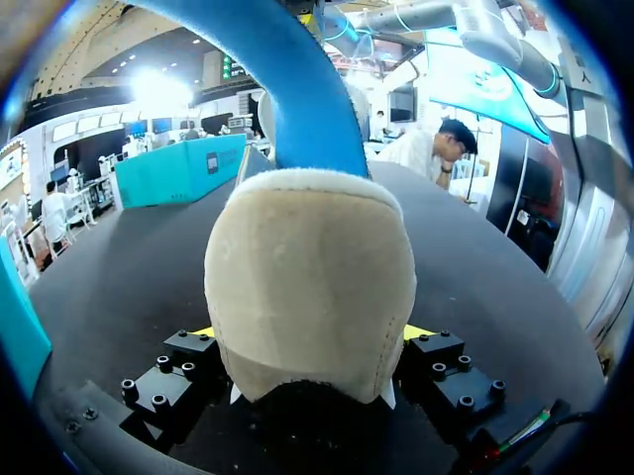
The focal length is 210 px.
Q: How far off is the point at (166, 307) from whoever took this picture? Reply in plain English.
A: Seen from the camera, the point at (166, 307) lies at a depth of 15.2cm.
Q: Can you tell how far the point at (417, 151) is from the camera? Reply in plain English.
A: The depth of the point at (417, 151) is 98.3cm.
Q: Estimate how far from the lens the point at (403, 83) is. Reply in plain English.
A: The z-distance from the camera to the point at (403, 83) is 393.8cm.
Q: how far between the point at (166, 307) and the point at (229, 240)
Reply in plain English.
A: As the crow flies, the point at (166, 307) to the point at (229, 240) is 16.9cm.
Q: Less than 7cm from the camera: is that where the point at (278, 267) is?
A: yes
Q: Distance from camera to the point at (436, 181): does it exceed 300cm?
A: no
